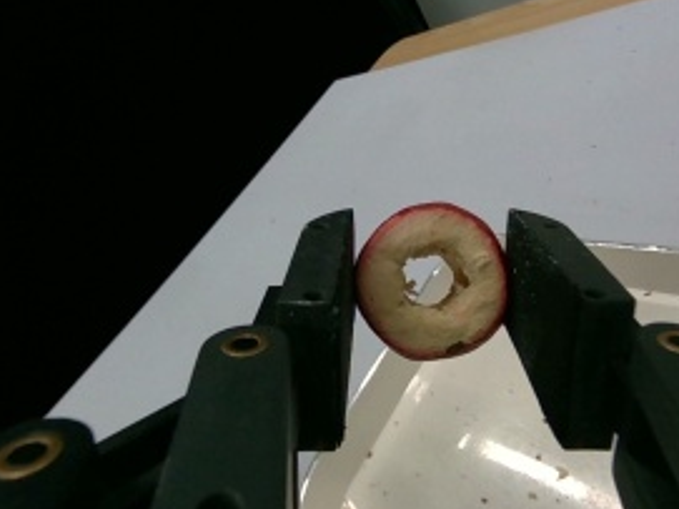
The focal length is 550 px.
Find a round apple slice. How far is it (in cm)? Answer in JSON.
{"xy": [439, 329], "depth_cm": 8.2}
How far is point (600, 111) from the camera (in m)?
0.297
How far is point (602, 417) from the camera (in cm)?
7.4
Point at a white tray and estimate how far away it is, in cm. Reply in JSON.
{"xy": [449, 455], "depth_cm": 20.4}
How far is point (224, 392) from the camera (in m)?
0.060
